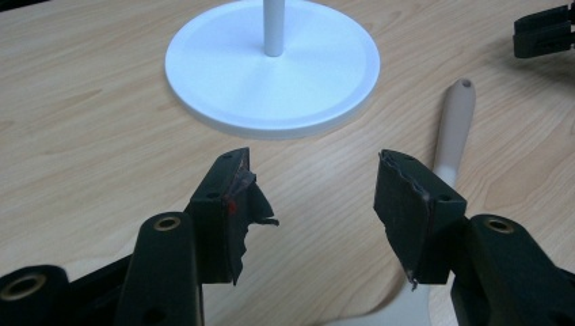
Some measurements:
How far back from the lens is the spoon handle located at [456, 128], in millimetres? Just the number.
234
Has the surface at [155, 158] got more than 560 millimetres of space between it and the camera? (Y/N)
N
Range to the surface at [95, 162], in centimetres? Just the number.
22.8
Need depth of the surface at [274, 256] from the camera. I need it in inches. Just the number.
7.6
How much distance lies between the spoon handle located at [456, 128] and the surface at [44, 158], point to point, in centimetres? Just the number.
32.7
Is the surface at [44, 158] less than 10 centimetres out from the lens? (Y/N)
N
